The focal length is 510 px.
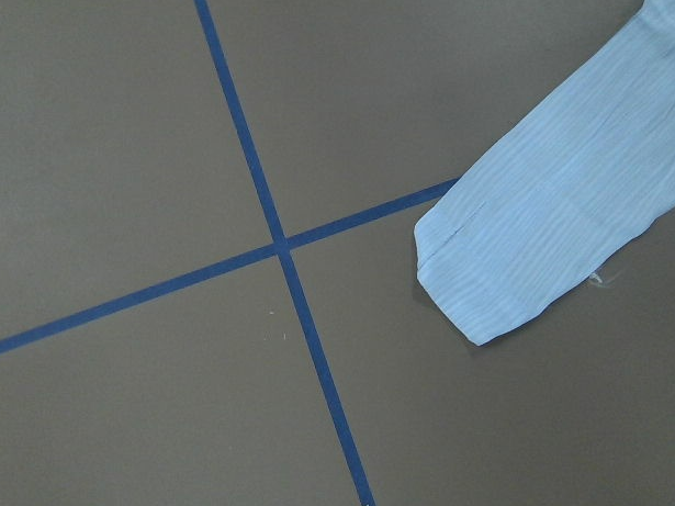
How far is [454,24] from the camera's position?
42.6cm

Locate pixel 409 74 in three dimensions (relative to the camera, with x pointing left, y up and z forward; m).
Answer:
(-0.060, 0.147, 0.422)

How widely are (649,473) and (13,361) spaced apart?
489 millimetres

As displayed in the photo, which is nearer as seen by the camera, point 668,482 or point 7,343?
point 668,482

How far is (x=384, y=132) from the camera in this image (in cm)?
41.5

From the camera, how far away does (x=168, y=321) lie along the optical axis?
1.306 ft

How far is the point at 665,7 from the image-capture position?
420mm

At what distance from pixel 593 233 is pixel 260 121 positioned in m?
0.278

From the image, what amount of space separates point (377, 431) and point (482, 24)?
0.339 metres

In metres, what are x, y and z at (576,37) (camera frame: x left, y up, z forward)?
(-0.197, 0.178, 0.422)

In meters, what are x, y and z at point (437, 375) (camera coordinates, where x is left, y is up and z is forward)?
(-0.076, -0.094, 0.389)

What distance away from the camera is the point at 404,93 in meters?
0.419

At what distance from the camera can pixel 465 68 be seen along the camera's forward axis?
0.421 meters

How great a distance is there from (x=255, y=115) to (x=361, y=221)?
12.4cm

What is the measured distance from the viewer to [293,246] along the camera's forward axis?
0.404m

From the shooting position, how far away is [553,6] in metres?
0.426

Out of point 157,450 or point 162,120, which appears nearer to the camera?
point 157,450

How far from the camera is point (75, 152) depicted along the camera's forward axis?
1.375 ft

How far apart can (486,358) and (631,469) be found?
0.130m

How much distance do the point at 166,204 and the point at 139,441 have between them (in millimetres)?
185

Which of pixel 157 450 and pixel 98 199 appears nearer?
pixel 157 450
